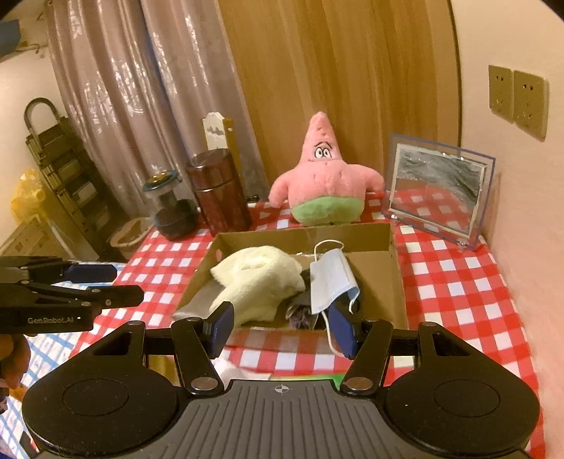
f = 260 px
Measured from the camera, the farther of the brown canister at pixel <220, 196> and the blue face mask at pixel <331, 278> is the brown canister.
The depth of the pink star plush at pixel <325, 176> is 48.6 centimetres.
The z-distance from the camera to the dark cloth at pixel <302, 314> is 36.1 centimetres.
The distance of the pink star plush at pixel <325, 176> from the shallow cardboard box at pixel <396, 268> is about 22.2 centimetres.
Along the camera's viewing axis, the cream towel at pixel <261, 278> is 35.9 centimetres out.
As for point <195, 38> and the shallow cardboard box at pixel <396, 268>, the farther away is point <195, 38>.
